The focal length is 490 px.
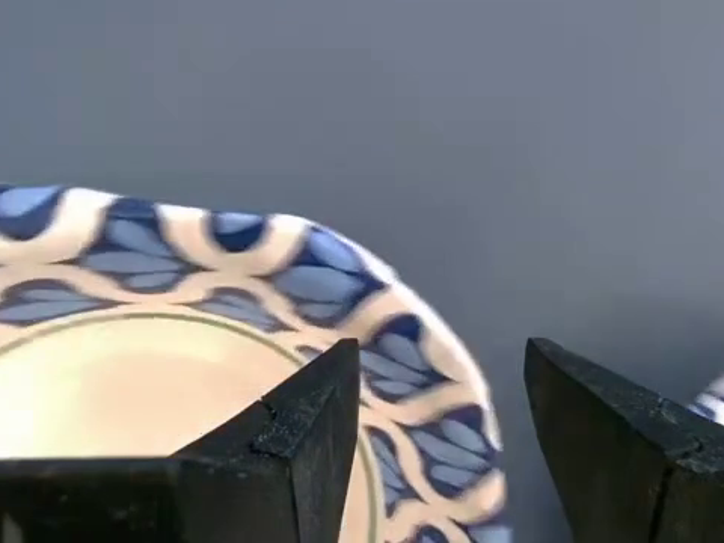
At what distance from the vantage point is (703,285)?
0.20 metres

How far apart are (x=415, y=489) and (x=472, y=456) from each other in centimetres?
2.2

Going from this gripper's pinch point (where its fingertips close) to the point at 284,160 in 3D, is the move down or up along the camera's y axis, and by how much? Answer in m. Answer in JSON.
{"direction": "up", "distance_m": 0.053}

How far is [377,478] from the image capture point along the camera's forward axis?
0.14 metres

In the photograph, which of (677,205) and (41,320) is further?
(677,205)

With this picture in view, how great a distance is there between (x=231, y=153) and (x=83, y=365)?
0.226 feet

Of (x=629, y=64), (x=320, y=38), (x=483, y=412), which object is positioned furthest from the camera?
(x=629, y=64)

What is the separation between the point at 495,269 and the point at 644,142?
83 mm

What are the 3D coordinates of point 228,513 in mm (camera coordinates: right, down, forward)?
(-12, 21, 44)

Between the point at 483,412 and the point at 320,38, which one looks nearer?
the point at 483,412

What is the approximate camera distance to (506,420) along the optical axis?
7.14 inches

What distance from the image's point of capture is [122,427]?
13.3 centimetres

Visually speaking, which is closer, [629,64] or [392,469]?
[392,469]

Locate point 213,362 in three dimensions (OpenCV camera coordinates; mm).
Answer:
(-40, 25, 135)

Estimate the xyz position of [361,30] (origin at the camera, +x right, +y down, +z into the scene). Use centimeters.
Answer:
(0.0, -7.4, 15.1)

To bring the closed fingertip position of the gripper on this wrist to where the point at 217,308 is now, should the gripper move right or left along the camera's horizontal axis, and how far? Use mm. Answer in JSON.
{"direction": "left", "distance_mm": 55}

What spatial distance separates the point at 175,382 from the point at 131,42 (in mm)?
91

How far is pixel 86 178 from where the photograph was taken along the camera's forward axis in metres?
0.14

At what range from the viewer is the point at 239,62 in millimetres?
142

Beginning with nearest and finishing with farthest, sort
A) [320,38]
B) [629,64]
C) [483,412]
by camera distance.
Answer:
[483,412] → [320,38] → [629,64]

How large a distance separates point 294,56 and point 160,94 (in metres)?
0.04

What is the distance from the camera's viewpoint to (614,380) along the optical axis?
0.08 meters

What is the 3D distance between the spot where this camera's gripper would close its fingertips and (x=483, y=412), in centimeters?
1.8

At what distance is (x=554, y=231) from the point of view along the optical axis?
17.9 centimetres

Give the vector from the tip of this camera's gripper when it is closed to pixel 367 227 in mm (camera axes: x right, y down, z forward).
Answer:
(-17, -34, 50)

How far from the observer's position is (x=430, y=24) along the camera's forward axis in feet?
0.51

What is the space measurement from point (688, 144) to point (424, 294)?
0.434ft
